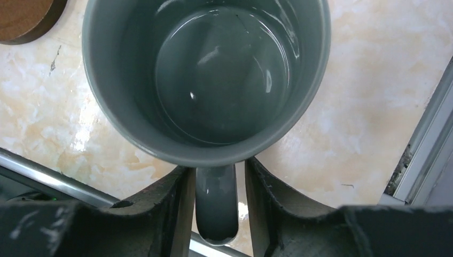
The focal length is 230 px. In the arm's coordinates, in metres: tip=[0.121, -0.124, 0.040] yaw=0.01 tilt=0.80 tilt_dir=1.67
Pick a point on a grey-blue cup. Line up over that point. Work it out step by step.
Grey-blue cup: at (205, 69)
Spot straight below the gripper: (220, 162)
Error right in the image ≈ -0.013 m
Error up in the image ≈ 0.062 m
Image right, in the arm's axes = (cos(yaw), sin(yaw)) = (cos(0.01), sin(0.01)) = (1.000, 0.010)
Image up, in the arm's axes = (-sin(yaw), cos(yaw)) = (-0.010, 1.000)
Move = error right · image right + error up · image up = -0.013 · (1.000, 0.010) + 0.062 · (-0.010, 1.000) = (-0.014, 0.062) m
Goal = tip + move = (0.121, -0.124) + (-0.014, 0.062) = (0.107, -0.062) m
Length of the move = √((-0.014)² + 0.062²) = 0.064 m
Already lined up (within 0.02 m)? 0.064 ≥ 0.02, so no
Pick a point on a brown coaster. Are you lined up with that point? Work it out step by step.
Brown coaster: at (29, 16)
Spot straight below the gripper: (220, 162)
Error right in the image ≈ -0.151 m
Error up in the image ≈ 0.105 m
Image right, in the arm's axes = (cos(yaw), sin(yaw)) = (cos(0.01), sin(0.01)) = (1.000, 0.010)
Image up, in the arm's axes = (-sin(yaw), cos(yaw)) = (-0.010, 1.000)
Move = error right · image right + error up · image up = -0.151 · (1.000, 0.010) + 0.105 · (-0.010, 1.000) = (-0.152, 0.103) m
Goal = tip + move = (0.121, -0.124) + (-0.152, 0.103) = (-0.031, -0.021) m
Length of the move = √((-0.152)² + 0.103²) = 0.184 m
Lined up (within 0.02 m)? 0.184 ≥ 0.02, so no
